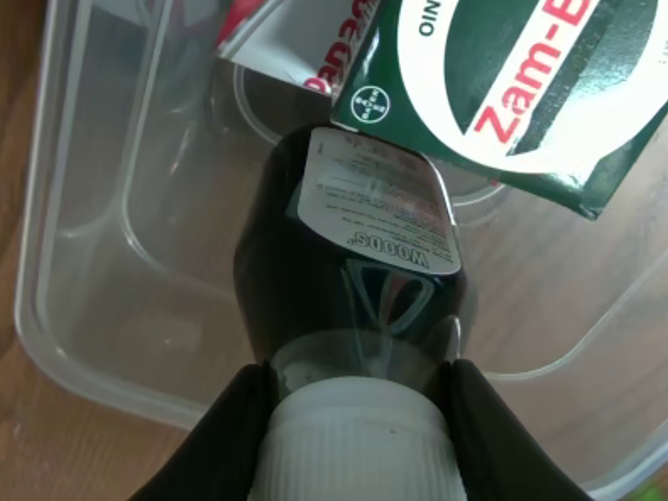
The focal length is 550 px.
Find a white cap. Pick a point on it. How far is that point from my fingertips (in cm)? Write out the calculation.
Where the fingertips would meet: pixel (336, 392), depth ≈ 9.5 cm
White cap: pixel (359, 447), depth ≈ 7.1 cm
Ahead = object depth − fingertip depth = 7.1 − 9.5 = -2.4 cm
Right of the fingertips ≈ 0.3 cm
Down from the fingertips ≈ -0.1 cm
Straight-line distance = √(ahead² + right² + down²) = √((-2.4)² + 0.3² + (-0.1)²) = 2.4 cm
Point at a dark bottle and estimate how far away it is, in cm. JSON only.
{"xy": [347, 264], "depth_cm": 9.9}
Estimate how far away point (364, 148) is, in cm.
13.8
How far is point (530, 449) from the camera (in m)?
0.064
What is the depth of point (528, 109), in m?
0.107
